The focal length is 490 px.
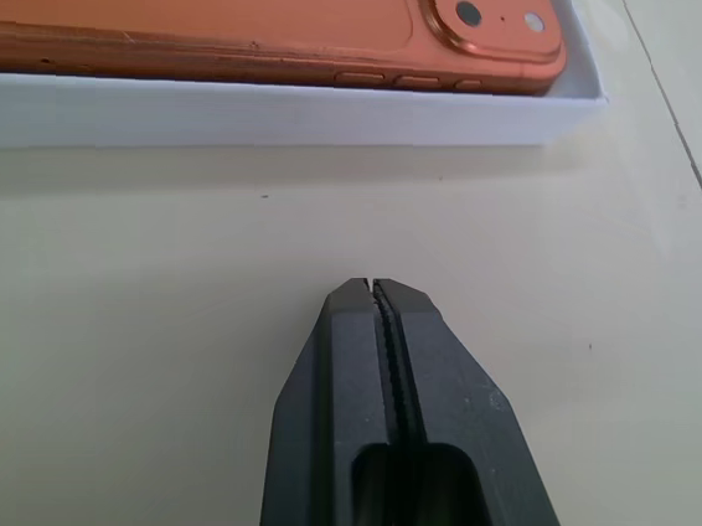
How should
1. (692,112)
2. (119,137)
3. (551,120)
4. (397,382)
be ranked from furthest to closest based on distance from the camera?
(692,112) → (551,120) → (119,137) → (397,382)

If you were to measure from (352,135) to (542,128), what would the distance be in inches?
2.14

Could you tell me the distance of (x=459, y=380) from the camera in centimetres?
6.7

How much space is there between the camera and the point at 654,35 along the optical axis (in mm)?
193

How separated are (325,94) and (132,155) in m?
0.041

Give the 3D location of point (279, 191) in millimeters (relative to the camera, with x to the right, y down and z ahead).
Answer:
(-16, -16, 108)

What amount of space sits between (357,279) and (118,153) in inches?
2.17

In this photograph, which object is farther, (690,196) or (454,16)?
(690,196)

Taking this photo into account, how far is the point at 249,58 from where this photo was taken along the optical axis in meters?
0.092

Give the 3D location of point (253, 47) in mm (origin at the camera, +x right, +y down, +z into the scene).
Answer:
(-18, -41, 92)

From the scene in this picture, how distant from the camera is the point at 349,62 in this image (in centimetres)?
10.1

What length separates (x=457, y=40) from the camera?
0.114 m

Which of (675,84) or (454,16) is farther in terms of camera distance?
(675,84)

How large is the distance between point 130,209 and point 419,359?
64 mm

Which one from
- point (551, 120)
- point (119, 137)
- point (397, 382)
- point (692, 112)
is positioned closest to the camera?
point (397, 382)

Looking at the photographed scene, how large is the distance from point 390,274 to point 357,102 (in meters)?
0.038

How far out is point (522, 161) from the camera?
14.0 cm

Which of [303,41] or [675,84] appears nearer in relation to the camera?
[303,41]

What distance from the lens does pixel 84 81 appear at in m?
0.079

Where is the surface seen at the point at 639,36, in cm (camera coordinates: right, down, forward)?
(10.9, -8.6, 18.8)

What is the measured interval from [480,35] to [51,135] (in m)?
0.096

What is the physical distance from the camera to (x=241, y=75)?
0.307 ft

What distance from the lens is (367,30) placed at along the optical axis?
106 mm
